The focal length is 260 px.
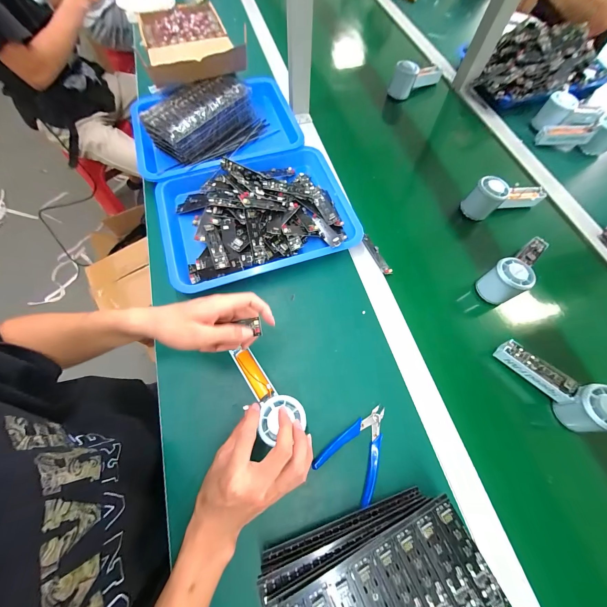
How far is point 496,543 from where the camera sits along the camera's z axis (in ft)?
1.020

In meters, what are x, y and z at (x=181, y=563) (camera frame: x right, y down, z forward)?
(-0.116, 0.246, 0.249)

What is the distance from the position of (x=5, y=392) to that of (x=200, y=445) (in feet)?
0.673

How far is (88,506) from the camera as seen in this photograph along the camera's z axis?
0.727 ft

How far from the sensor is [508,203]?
50.4 centimetres

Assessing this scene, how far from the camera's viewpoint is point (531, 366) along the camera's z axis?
0.372 meters

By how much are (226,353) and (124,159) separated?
3.034 ft

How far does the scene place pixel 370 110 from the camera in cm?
71.0

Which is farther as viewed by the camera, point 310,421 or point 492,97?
point 492,97

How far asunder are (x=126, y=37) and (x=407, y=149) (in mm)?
1458

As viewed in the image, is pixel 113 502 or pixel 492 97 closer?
pixel 113 502

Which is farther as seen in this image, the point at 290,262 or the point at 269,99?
the point at 269,99

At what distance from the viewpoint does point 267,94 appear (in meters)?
0.641

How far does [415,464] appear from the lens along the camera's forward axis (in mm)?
333

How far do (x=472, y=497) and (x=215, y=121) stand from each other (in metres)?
0.748

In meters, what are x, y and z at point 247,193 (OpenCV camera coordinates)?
(-0.094, -0.187, 0.446)

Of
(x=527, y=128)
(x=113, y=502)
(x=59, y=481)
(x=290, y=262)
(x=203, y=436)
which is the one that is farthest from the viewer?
(x=527, y=128)

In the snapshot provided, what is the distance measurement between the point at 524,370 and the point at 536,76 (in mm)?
699

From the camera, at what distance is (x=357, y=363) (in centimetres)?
40.7

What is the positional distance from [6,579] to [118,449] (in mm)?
118

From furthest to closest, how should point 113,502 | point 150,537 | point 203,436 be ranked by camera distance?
point 203,436 > point 150,537 > point 113,502

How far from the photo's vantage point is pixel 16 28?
678mm

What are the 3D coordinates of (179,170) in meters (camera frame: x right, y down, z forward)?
(-0.237, -0.255, 0.502)
